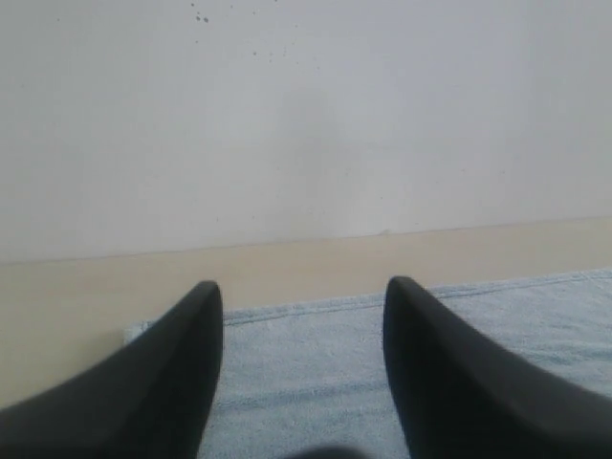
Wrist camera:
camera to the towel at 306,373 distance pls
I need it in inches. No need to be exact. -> 17 in
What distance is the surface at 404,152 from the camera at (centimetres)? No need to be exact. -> 73 cm
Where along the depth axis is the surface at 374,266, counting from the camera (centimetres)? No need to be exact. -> 66 cm
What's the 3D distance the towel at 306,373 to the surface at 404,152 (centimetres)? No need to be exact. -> 40 cm
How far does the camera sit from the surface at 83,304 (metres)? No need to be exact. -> 0.55 m
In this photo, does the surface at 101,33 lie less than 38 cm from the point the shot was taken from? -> No
